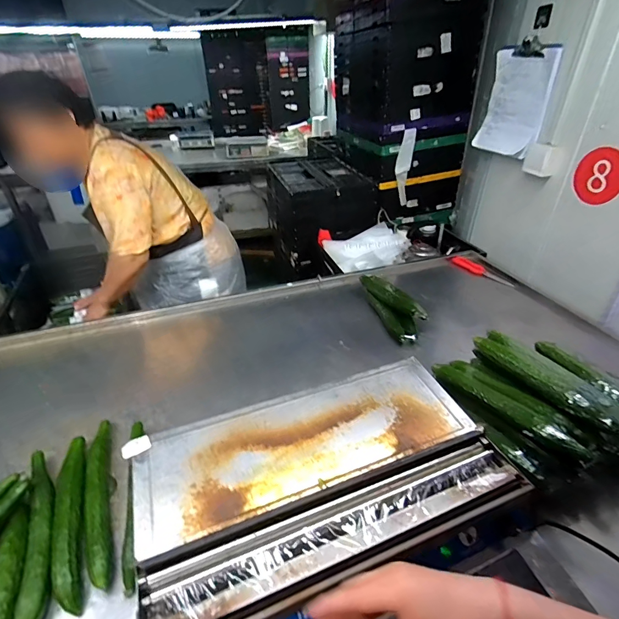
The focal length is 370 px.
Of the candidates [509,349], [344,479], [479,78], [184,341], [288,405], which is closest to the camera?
[344,479]

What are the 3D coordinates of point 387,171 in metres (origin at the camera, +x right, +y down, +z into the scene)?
(0.321, -0.568, 1.535)

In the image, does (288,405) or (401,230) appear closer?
(288,405)

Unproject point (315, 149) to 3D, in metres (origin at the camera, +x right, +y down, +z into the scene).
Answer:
(0.036, -1.012, 2.350)

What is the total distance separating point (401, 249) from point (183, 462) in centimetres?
118.9

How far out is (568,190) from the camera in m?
1.072

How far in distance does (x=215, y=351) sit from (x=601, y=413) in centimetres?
81.4

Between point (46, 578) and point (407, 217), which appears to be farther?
point (407, 217)

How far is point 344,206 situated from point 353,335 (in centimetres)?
75.4

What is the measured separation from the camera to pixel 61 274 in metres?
1.611

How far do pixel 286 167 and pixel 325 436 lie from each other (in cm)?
162.1

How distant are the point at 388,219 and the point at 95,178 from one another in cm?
114.1

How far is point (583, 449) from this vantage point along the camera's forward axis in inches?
20.71

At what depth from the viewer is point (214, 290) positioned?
1295 millimetres

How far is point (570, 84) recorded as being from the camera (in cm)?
98.2

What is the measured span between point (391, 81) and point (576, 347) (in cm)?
108.1

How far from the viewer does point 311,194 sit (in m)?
1.552

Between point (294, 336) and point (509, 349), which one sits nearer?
point (509, 349)

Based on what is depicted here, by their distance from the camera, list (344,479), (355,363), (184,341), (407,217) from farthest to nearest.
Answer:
1. (407,217)
2. (184,341)
3. (355,363)
4. (344,479)

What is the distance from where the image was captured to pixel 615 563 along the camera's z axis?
0.517 meters

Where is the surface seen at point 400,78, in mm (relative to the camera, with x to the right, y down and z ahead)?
(330, -839, 1351)

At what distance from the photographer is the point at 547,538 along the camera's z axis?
0.575 metres

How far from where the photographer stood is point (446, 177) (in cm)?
159.6
